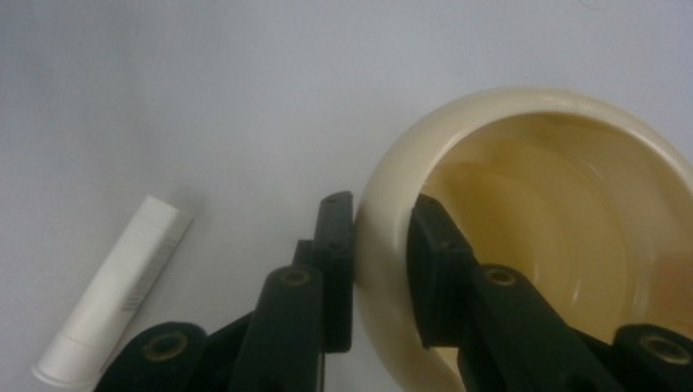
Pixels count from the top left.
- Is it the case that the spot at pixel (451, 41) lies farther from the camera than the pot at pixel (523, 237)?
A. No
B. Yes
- B
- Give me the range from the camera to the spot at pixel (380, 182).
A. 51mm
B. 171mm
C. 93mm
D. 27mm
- C
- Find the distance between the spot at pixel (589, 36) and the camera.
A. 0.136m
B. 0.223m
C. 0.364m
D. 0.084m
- B
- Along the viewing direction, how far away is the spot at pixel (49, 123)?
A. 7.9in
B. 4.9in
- A
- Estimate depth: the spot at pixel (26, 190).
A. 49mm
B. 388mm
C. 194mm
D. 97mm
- C
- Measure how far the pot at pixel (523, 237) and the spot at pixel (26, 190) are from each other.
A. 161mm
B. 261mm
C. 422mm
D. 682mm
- B
